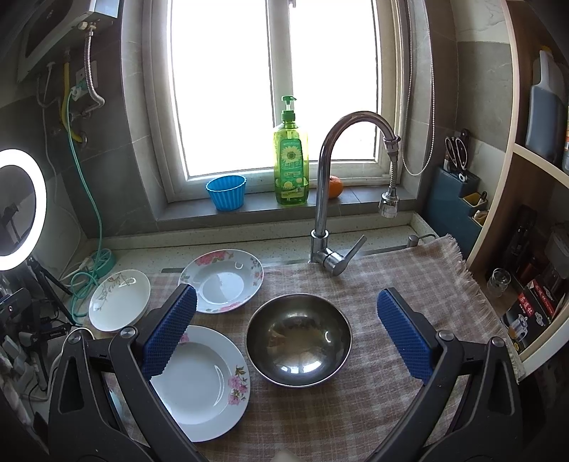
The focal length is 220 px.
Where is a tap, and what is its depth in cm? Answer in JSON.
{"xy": [334, 262], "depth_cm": 42.2}
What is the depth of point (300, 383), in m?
0.217
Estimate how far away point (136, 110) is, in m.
0.429
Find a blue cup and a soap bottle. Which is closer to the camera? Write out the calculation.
Blue cup: at (230, 196), depth: about 55.3 cm
Soap bottle: at (289, 140), depth: about 49.4 cm
Depths: 49.4 < 55.3
Closer: soap bottle
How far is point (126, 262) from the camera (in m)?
0.536
